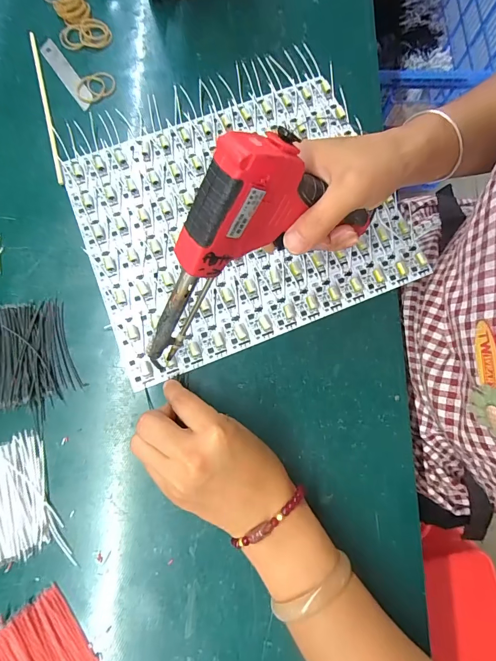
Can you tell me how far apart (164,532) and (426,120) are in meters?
0.37

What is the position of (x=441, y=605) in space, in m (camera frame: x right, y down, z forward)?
(0.351, 0.499, 0.656)

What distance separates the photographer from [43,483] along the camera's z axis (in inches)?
11.65

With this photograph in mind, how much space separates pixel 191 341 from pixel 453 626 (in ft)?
2.38

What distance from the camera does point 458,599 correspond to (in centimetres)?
65.5

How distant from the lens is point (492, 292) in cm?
22.0

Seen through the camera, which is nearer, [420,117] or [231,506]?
[231,506]

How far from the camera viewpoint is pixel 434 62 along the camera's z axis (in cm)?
100.9

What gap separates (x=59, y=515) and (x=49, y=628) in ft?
0.25

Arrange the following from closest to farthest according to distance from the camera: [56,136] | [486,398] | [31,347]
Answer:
[486,398]
[31,347]
[56,136]

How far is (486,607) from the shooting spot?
0.64m

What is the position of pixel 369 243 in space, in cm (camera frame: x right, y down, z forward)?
(11.5, -8.2, 34.1)

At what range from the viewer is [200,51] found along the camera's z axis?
1.311ft

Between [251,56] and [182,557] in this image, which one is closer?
[182,557]

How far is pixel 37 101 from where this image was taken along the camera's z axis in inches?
14.63

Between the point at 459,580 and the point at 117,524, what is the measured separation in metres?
0.70

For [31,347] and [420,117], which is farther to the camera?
[31,347]

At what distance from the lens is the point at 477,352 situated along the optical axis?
227 mm

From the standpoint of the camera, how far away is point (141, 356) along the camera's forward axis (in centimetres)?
31.9

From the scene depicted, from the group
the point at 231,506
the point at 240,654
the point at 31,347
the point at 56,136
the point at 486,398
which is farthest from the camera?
the point at 56,136

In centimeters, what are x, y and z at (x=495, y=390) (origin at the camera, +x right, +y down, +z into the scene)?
(14.4, 3.5, 21.0)

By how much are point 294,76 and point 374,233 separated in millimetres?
198

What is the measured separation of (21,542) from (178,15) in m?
0.55
